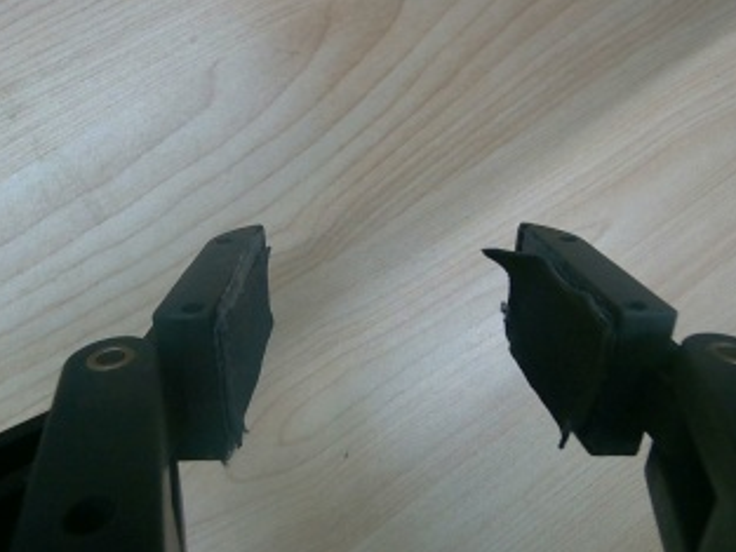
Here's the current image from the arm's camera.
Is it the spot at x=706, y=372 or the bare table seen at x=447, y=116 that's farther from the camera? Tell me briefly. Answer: I think the bare table seen at x=447, y=116.
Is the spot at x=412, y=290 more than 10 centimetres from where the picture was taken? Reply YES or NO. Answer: YES
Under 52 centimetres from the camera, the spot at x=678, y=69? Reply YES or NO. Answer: YES
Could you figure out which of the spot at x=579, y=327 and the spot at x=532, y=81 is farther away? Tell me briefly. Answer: The spot at x=532, y=81, by depth.
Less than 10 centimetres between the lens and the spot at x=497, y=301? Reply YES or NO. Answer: NO
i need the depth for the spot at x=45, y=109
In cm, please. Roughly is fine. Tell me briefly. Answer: It's 18 centimetres away.
